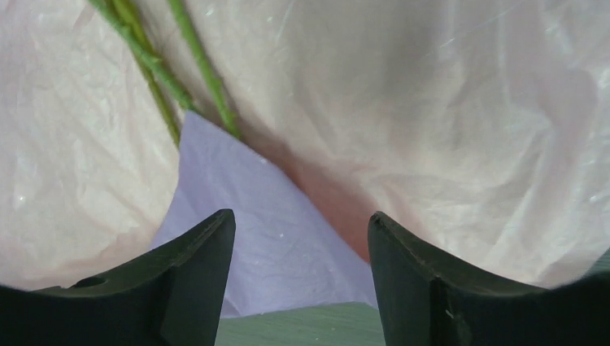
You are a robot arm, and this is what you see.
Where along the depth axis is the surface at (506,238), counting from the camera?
181 millimeters
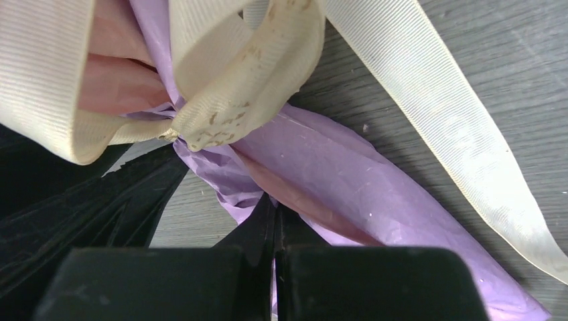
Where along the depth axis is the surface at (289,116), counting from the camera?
117 millimeters
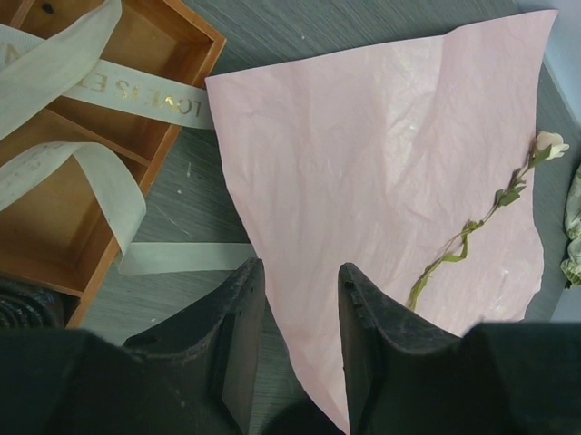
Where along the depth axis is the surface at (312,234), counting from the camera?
375 millimeters
